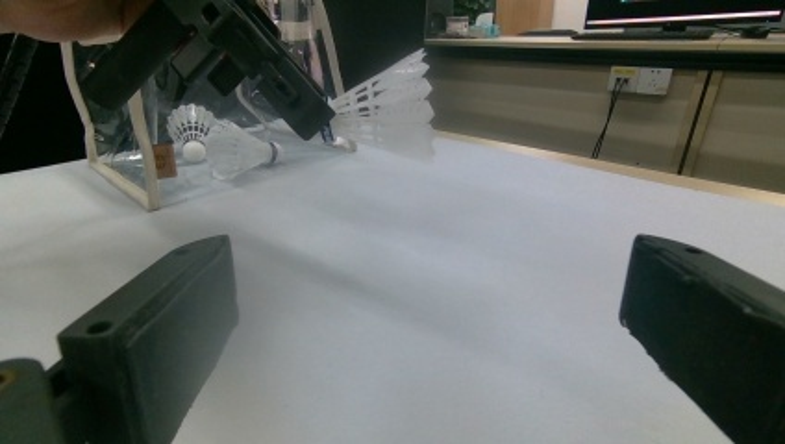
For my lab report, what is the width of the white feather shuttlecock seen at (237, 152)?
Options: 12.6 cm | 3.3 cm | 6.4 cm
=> 6.4 cm
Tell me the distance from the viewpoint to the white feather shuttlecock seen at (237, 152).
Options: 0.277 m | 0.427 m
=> 0.427 m
